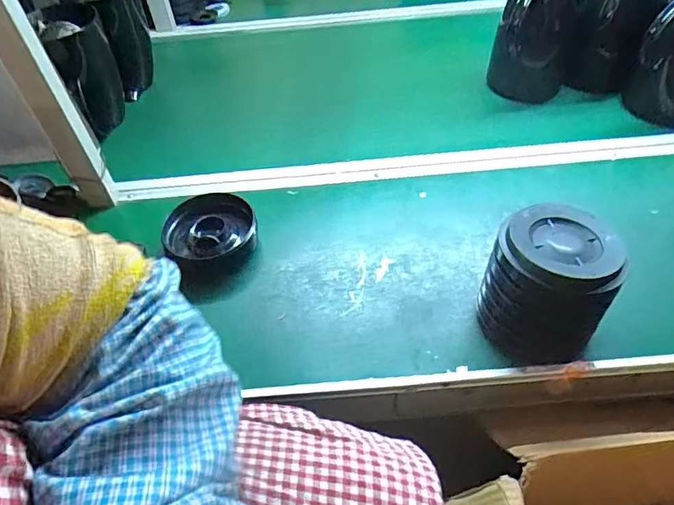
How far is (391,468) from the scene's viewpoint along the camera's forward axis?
378mm

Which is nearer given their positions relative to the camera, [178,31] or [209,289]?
[209,289]

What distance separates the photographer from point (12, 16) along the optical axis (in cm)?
50.3

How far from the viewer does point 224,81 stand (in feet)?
3.743

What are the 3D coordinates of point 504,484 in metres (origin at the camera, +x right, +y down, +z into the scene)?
(0.166, 0.230, 0.489)

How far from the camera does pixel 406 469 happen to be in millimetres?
382

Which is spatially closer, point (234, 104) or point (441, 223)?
point (441, 223)

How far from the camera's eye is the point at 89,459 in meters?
0.228

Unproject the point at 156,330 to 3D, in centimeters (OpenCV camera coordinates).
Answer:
(-10.0, 4.3, 26.8)

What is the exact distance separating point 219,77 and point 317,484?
100.2cm

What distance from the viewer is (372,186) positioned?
73.5 centimetres

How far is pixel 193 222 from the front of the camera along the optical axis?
65.5 centimetres

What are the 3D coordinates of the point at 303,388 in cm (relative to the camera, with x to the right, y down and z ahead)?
(-3.7, 14.7, 52.9)

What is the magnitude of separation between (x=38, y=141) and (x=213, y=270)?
293mm

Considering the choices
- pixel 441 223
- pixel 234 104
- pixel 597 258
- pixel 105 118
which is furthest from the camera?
pixel 234 104

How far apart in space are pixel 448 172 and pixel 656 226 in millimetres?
286

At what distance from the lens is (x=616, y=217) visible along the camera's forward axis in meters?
0.659

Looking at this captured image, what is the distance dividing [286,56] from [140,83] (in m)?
0.343

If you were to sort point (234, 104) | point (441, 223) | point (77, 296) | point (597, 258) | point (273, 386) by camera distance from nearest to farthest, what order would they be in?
point (77, 296), point (597, 258), point (273, 386), point (441, 223), point (234, 104)

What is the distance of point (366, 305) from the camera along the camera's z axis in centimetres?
59.6

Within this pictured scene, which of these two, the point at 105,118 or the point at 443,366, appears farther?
the point at 105,118

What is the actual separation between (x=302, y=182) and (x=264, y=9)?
74.3 centimetres

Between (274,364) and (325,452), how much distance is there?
0.564 feet
